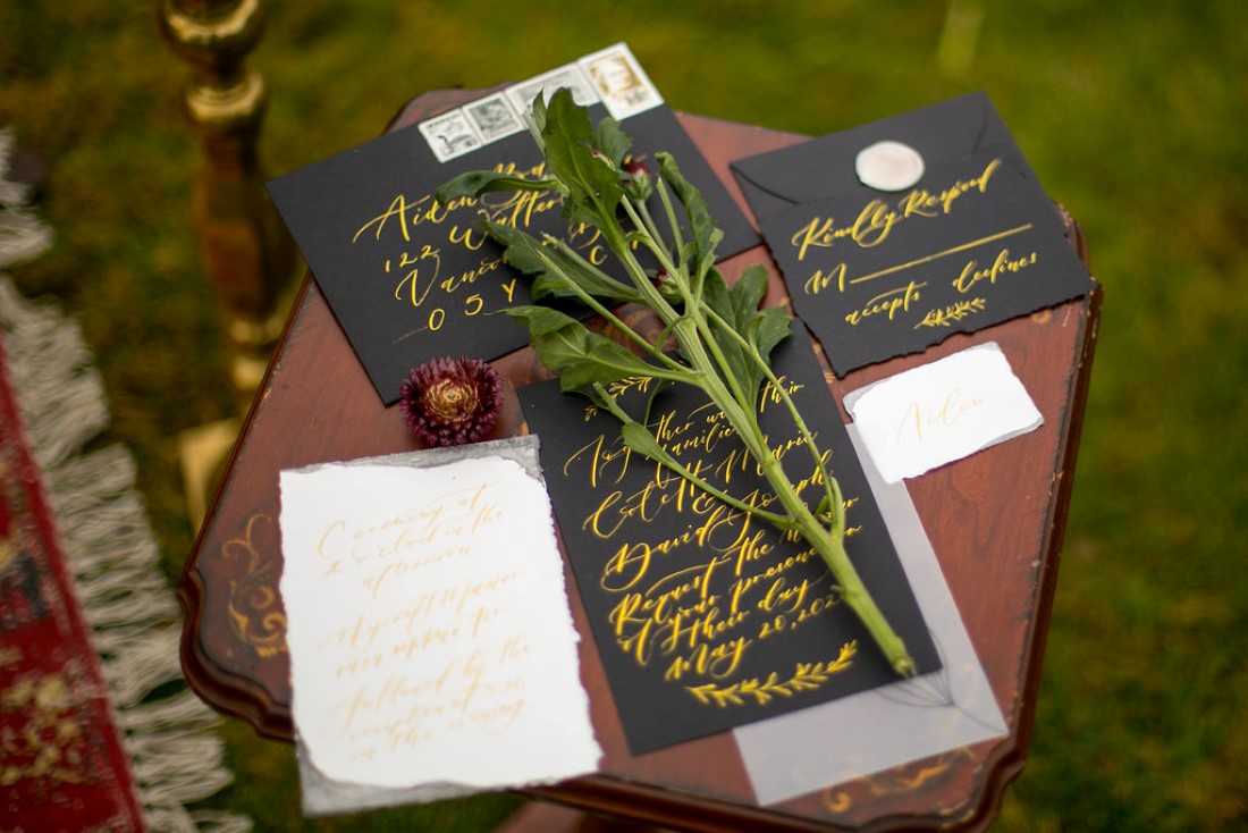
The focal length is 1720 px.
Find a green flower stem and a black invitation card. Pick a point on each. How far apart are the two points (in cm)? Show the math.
Green flower stem: at (776, 472), depth ≈ 68.9 cm
Black invitation card: at (714, 561), depth ≈ 69.5 cm
Gap in the image plane ≈ 4.4 cm
Depth gap = 69.5 - 68.9 = 0.6 cm
Straight-line distance = √(gap in the image plane² + depth gap²) = √(4.4² + 0.6²) = 4.4 cm
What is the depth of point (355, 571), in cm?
68.9
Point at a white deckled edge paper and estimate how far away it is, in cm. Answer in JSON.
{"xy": [431, 629], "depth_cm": 67.9}
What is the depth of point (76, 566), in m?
1.00
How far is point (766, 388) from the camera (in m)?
0.73
